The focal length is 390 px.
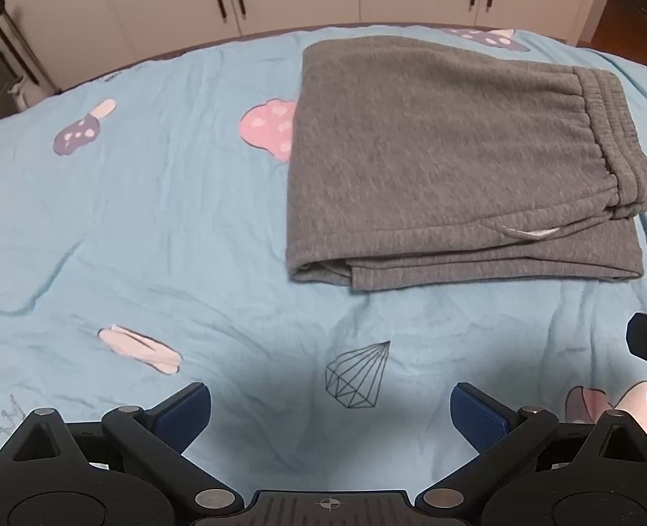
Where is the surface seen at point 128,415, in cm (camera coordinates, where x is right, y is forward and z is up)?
(-5.2, 8.7, -3.9)

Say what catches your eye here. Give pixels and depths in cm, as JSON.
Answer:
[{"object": "light blue bedsheet", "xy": [121, 240], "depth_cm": 40.8}]

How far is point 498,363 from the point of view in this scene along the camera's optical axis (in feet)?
1.03

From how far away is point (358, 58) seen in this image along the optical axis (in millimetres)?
394

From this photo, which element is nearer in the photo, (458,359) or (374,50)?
(458,359)

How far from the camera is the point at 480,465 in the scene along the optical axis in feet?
0.22

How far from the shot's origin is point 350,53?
39.6 centimetres

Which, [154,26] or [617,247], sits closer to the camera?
[617,247]

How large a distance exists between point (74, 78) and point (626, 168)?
198.8 centimetres

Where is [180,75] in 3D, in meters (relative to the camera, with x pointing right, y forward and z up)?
(-0.223, 0.526, 0.295)

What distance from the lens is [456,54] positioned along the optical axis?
389 millimetres

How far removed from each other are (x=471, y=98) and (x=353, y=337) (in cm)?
28.6

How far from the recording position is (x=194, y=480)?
0.211 feet

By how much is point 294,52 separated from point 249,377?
44.9 centimetres

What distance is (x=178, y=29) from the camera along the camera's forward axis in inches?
50.82

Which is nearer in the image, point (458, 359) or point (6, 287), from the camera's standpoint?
point (458, 359)

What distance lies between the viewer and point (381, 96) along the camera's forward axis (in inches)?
15.08

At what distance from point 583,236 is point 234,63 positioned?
51.4cm
